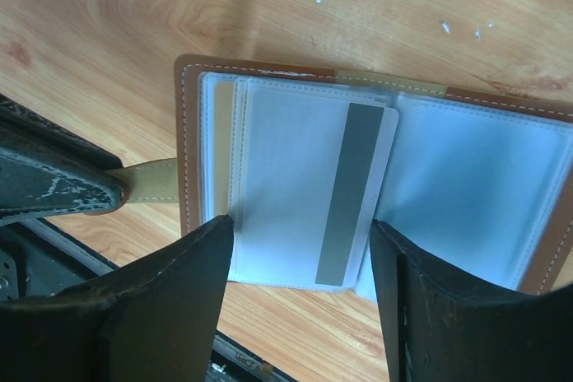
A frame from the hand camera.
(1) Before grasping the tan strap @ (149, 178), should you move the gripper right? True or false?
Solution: false
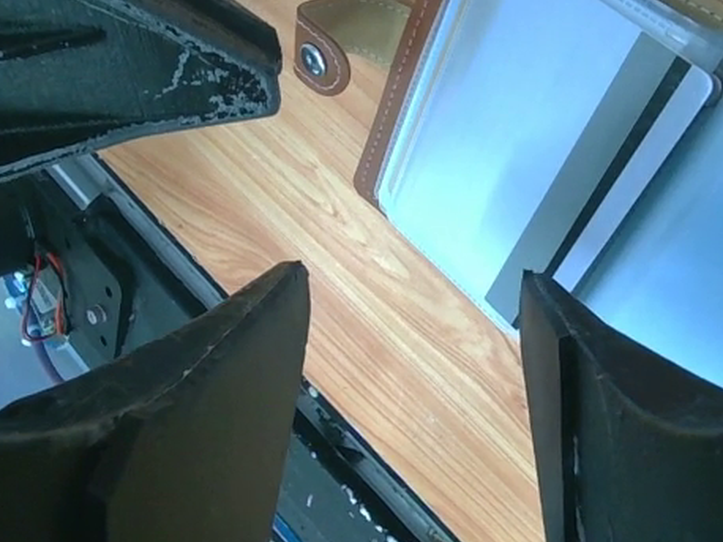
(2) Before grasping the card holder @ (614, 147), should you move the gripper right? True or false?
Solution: true
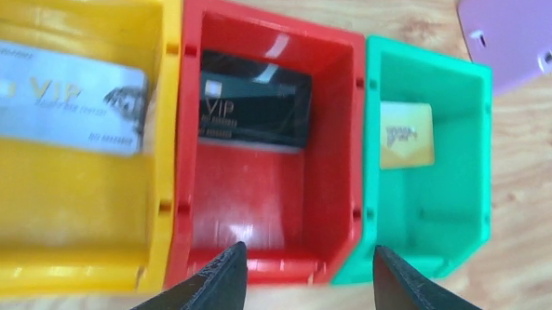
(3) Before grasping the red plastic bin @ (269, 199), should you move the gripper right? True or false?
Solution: false
